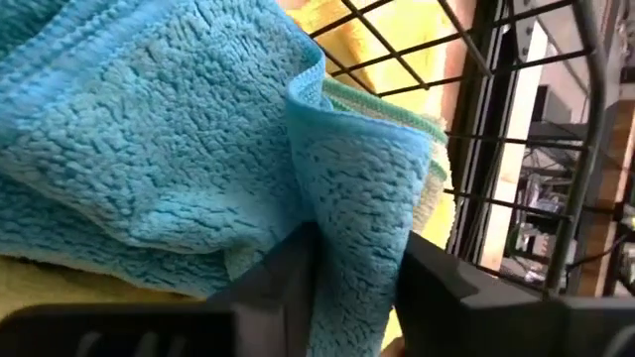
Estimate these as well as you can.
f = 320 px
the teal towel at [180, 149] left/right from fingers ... 0.054 m left.
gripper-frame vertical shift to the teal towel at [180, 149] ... 0.030 m up.
